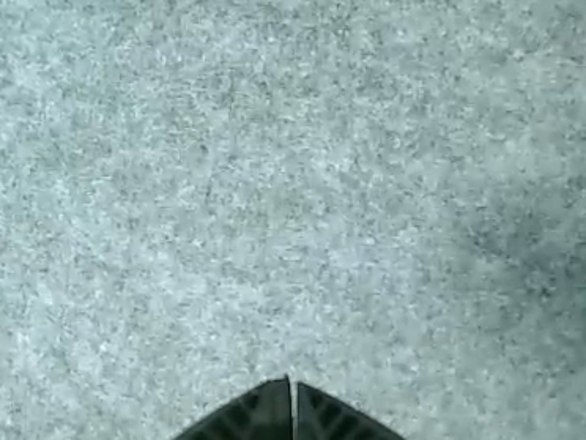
Work out how far the spot at (13,380) is from the camera's viewpoint. In centimeters, please.
Answer:
22.5 centimeters.
Say the depth of the spot at (115,52). In centimeters, please.
Answer:
21.4 centimeters.
Depth reading at the spot at (560,52) (centimeters)?
Answer:
18.0 centimeters.
